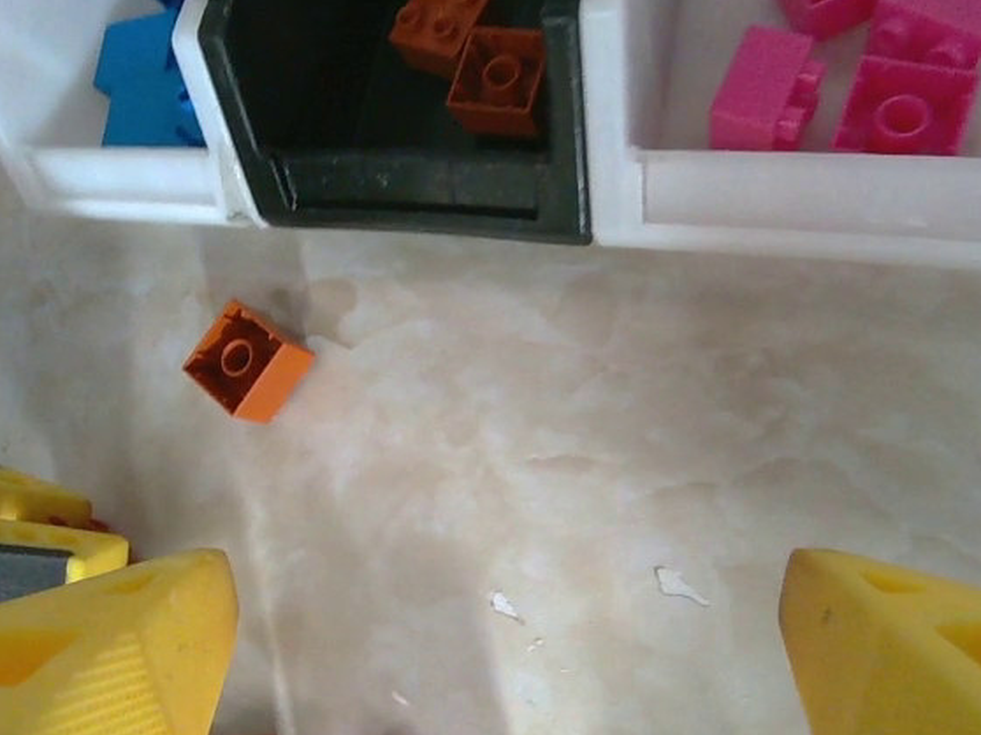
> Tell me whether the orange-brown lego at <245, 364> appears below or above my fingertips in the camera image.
above
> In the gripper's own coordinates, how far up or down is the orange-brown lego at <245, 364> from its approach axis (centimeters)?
5.0 cm down
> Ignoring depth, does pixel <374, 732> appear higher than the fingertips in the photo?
no
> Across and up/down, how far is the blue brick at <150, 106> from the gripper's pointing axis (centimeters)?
14.2 cm left and 3.1 cm up
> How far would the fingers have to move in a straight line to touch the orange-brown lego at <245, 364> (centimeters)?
18.5 cm
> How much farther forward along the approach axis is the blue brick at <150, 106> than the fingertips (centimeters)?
21.9 cm
